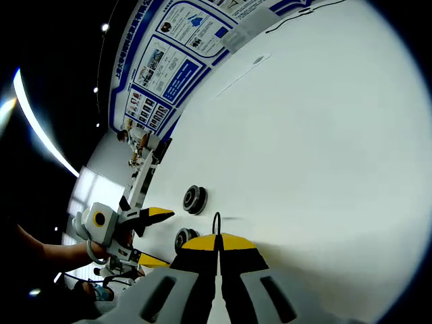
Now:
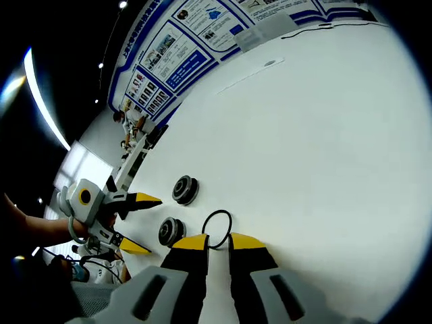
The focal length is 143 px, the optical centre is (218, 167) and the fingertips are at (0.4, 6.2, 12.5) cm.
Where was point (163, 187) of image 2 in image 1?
[174, 199]
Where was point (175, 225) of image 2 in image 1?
[188, 235]
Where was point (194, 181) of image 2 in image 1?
[202, 190]
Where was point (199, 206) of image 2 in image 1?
[209, 214]
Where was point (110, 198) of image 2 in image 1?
[124, 217]
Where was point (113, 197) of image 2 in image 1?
[126, 215]
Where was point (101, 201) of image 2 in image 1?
[116, 221]
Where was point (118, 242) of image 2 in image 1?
[137, 258]
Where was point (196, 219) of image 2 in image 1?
[208, 227]
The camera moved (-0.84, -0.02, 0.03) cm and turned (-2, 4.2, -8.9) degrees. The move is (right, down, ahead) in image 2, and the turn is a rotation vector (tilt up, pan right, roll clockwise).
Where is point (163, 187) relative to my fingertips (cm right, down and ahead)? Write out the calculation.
In image 1: (174, 199)
Lens distortion: small
Corrected for the turn = (174, 199) rotated by (2, -4.2, 8.9) degrees = (158, 186)
Parallax in x = 158 - 163 = -5 px, too small to triangulate
Depth by eye ≈ 29.2 cm
Right of the camera ≈ -11.9 cm
Down from the camera ≈ 4.5 cm
Offset = (right, down, depth) - fingertips = (-11.9, 4.5, 29.2) - (0.4, 6.2, 12.5) = (-12.3, -1.7, 16.7) cm
If I closed now, would that point be between the fingertips? no
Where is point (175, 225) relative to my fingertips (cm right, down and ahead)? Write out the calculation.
In image 1: (188, 235)
Lens distortion: small
Corrected for the turn = (188, 235) rotated by (2, -4.2, 8.9) degrees = (168, 224)
Parallax in x = 168 - 175 = -7 px, too small to triangulate
Depth by eye ≈ 16.2 cm
Right of the camera ≈ -5.4 cm
Down from the camera ≈ 7.3 cm
Offset = (right, down, depth) - fingertips = (-5.4, 7.3, 16.2) - (0.4, 6.2, 12.5) = (-5.8, 1.1, 3.7) cm
If I closed now, would that point be between the fingertips? no
